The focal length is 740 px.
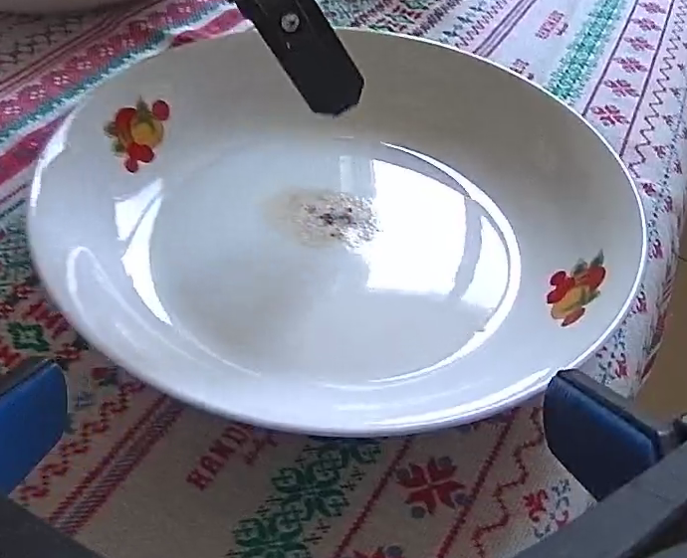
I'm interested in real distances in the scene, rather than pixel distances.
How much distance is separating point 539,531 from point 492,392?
3.9cm

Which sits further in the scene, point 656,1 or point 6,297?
point 656,1

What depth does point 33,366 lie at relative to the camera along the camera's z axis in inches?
4.75

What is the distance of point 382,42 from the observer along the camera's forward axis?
27.1 cm

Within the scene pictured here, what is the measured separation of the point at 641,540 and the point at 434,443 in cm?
12.3

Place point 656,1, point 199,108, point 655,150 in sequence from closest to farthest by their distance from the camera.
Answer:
point 199,108
point 655,150
point 656,1

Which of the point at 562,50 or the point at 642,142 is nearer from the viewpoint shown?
the point at 642,142

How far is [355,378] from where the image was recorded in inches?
7.60

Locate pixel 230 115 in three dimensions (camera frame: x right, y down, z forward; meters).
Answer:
(-0.041, -0.059, 0.263)

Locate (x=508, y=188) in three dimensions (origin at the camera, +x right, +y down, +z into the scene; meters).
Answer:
(0.056, -0.030, 0.245)

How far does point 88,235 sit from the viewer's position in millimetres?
205

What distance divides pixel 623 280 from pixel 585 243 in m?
0.031

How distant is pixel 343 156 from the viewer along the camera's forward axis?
0.854 feet

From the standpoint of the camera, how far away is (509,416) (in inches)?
7.63

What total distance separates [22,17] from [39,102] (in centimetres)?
9.4

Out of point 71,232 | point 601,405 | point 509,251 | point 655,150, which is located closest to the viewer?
point 601,405

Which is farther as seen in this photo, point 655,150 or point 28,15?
point 28,15

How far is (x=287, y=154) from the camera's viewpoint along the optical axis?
26.0 centimetres

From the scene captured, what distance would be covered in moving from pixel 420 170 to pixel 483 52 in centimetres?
11.5

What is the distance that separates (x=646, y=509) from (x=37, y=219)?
168 mm

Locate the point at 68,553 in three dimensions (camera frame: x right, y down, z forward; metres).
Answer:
(-0.025, 0.026, 0.062)

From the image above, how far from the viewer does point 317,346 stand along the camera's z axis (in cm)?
20.0

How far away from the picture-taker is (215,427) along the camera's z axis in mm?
187
